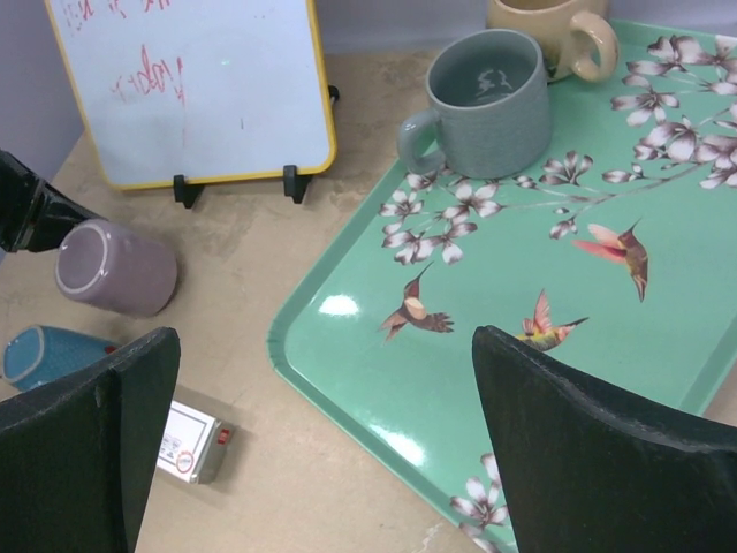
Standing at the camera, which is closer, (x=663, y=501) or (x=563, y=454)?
(x=663, y=501)

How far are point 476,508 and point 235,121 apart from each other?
41.6 cm

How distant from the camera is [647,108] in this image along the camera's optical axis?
446 mm

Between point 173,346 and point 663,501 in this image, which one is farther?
point 173,346

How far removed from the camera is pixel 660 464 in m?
0.068

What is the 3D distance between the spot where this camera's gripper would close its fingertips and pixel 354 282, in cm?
31.4

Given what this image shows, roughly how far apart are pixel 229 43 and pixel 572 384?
1.583ft

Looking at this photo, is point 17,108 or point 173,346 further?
point 17,108

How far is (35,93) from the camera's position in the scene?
69.7cm

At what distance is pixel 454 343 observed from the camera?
407 mm

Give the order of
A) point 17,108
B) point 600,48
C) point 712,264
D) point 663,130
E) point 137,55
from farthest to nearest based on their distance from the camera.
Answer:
point 17,108 > point 137,55 > point 663,130 > point 600,48 > point 712,264

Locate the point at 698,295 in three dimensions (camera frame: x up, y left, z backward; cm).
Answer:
(-1.4, -23.1, -36.7)

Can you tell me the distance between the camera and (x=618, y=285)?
387 millimetres

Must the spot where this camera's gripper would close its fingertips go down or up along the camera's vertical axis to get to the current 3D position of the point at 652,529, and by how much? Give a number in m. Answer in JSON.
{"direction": "down", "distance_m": 0.017}

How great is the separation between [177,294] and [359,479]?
0.283 metres

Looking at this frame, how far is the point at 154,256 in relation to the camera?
50.2 centimetres

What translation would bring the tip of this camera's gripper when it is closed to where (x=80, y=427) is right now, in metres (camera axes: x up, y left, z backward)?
(-0.010, 0.039, 0.062)

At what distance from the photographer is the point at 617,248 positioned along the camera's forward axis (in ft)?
1.313

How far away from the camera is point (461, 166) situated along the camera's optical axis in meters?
0.460

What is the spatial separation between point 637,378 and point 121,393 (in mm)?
349

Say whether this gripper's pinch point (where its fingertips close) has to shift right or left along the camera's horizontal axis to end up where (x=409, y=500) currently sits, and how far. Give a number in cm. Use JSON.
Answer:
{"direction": "right", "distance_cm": 4.3}

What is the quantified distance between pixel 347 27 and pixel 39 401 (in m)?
0.625

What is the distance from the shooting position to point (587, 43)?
426 millimetres

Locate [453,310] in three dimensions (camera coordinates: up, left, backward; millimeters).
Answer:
(-28, -69, -419)

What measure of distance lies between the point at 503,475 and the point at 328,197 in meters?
0.423

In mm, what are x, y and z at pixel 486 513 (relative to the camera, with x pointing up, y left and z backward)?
(-163, -80, -346)

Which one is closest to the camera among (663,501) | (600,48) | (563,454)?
(663,501)
